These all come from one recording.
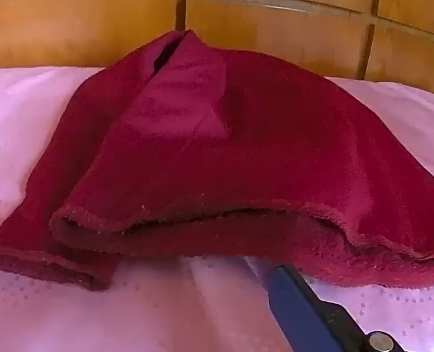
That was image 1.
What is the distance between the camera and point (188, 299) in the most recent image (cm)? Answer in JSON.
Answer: {"result_cm": 20.6}
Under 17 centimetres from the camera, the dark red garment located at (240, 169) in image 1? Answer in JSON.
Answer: {"result": false}
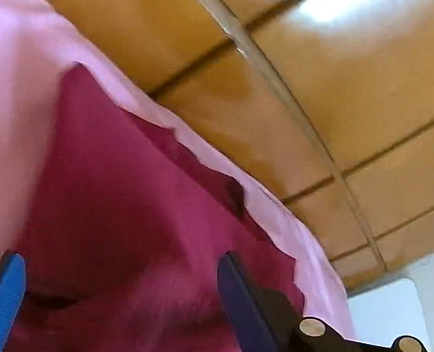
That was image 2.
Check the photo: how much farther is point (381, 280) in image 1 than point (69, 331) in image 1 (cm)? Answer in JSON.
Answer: {"result_cm": 5.3}
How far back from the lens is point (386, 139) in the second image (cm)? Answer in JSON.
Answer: {"result_cm": 61.4}
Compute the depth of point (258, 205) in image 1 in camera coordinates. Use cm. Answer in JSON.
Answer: {"result_cm": 21.9}
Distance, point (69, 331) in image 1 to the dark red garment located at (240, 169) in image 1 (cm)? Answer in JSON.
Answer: {"result_cm": 15.5}
